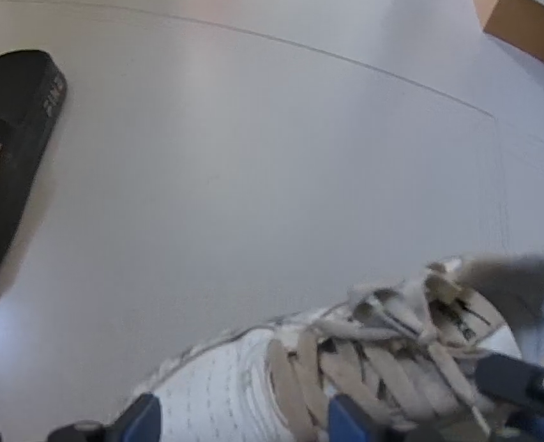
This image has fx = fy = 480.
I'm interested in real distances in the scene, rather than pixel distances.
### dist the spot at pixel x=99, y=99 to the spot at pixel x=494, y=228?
37.1 cm.

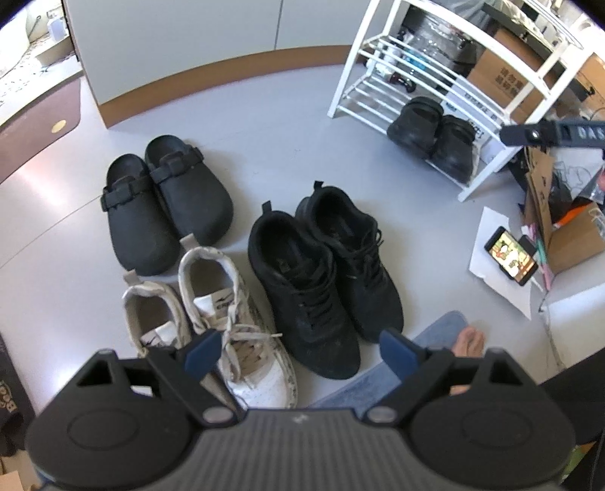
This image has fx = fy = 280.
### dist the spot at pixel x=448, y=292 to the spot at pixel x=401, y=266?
12.7 cm.

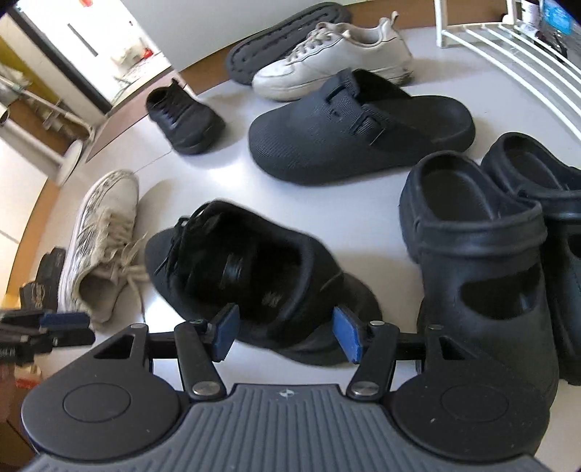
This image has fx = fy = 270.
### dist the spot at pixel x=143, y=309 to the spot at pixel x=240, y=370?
19.0 cm.

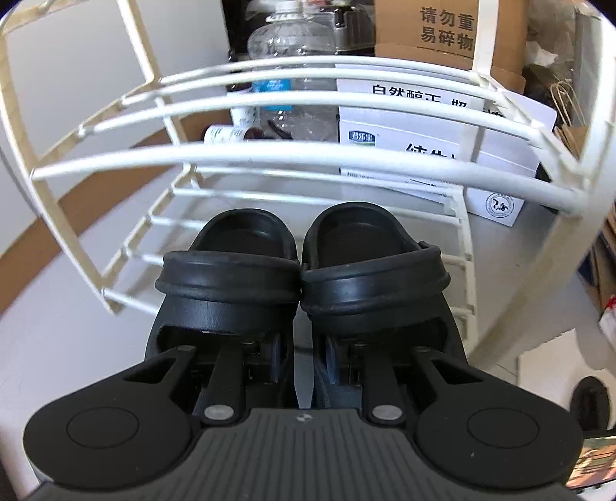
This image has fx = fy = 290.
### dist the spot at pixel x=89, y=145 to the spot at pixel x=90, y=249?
18.6 cm.

